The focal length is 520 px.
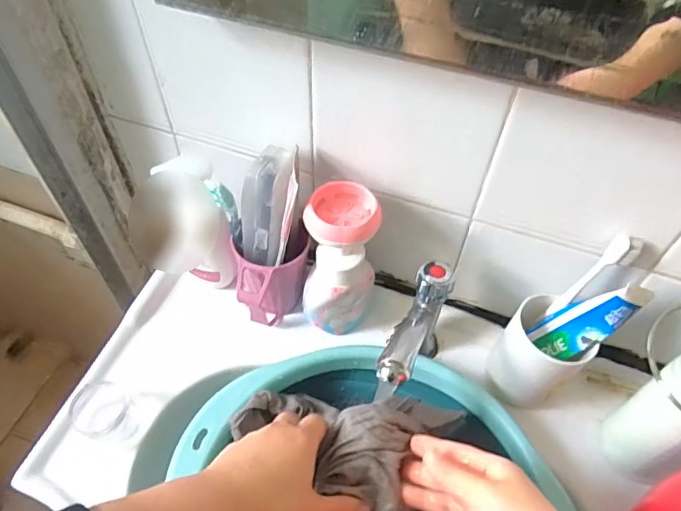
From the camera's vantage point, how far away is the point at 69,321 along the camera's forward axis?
1.51 meters

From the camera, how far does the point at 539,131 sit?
38.0 centimetres

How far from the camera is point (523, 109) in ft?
1.21

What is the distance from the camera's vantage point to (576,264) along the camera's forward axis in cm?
46.4

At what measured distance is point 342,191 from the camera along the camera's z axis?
18.54 inches

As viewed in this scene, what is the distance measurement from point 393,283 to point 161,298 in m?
0.26

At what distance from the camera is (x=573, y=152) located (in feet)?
1.26

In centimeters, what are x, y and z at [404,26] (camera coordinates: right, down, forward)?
(7.5, -26.9, 61.5)

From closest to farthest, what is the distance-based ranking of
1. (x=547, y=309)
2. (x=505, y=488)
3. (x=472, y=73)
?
(x=505, y=488), (x=472, y=73), (x=547, y=309)

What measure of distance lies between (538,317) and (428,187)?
165 millimetres

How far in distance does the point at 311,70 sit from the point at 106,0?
0.19 metres

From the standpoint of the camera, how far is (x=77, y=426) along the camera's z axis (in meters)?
0.49

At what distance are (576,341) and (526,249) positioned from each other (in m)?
0.09

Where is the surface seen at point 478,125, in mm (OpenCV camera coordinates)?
(105, -99, 400)

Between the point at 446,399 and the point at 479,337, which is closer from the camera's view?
the point at 446,399

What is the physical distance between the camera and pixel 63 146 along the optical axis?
0.53 metres

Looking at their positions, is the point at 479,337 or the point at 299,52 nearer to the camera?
the point at 299,52

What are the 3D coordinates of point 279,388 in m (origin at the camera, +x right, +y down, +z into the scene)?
(-0.059, 0.128, 0.505)

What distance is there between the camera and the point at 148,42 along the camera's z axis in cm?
45.5

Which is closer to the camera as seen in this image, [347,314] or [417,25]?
[347,314]

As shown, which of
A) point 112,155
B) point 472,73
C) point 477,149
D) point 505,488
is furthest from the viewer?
point 112,155

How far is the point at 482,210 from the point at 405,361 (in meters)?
0.15

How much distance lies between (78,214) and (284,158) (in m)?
0.33
